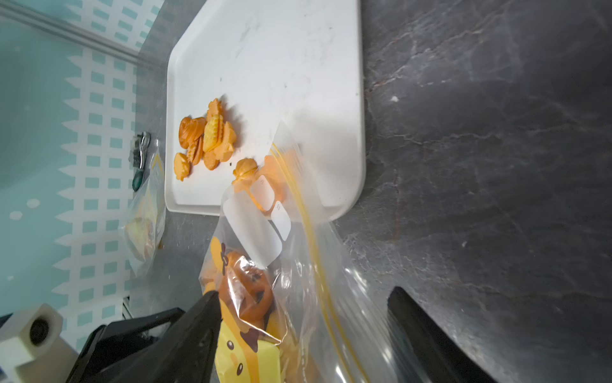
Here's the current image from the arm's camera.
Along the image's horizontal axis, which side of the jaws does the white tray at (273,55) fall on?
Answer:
Left.
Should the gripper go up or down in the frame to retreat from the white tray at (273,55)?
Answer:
Down.
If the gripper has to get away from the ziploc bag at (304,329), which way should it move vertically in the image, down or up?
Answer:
Up.
